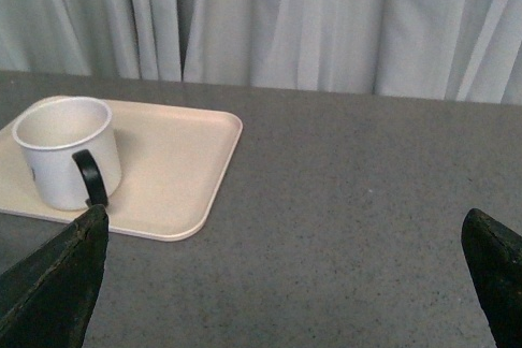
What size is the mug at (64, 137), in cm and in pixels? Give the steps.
True size ≈ 12.0 cm
Edges: (58, 99), (76, 209)
Size in pixels = √((76 − 58)² + (209 − 99)²) = 111 px
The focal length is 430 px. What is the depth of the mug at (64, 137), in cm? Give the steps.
Depth = focal length × true size ÷ size in pixels = 430 × 12.0 ÷ 111 = 46.5 cm
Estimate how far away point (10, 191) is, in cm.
47.5
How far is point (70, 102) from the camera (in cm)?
46.3
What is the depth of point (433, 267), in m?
0.381
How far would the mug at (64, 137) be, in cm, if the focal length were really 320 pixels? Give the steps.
Depth = focal length × true size ÷ size in pixels = 320 × 12.0 ÷ 111 = 34.6 cm
